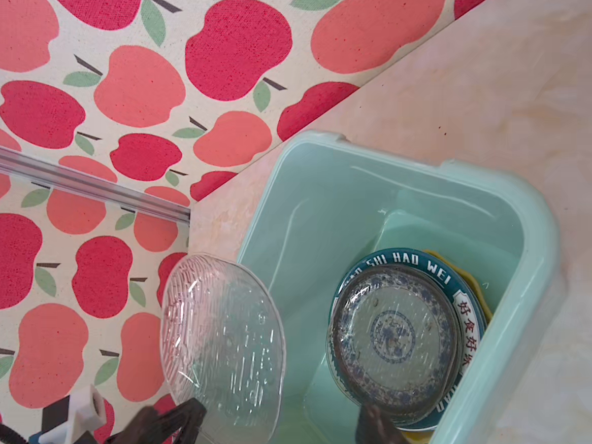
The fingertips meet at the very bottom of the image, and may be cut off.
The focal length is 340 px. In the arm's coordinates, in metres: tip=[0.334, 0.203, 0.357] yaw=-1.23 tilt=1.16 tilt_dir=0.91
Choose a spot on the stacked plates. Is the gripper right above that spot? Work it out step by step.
Stacked plates: pixel (397, 340)
Where the gripper would land: (472, 404)
Error right in the image ≈ -0.125 m
Error up in the image ≈ 0.055 m
Image right, in the arm's axes = (cos(yaw), sin(yaw)) = (cos(-1.23), sin(-1.23)) = (0.334, -0.942)
Image up, in the arm's axes = (-sin(yaw), cos(yaw)) = (0.942, 0.334)
Move = error right × image right + error up × image up = -0.125 × (0.334, -0.942) + 0.055 × (0.942, 0.334) = (0.010, 0.136) m
New position = tip + move = (0.334, 0.203) + (0.010, 0.136) = (0.344, 0.339) m
Distance to move = √(0.010² + 0.136²) = 0.136 m
Lined up (within 0.02 m)? 0.136 ≥ 0.02, so no
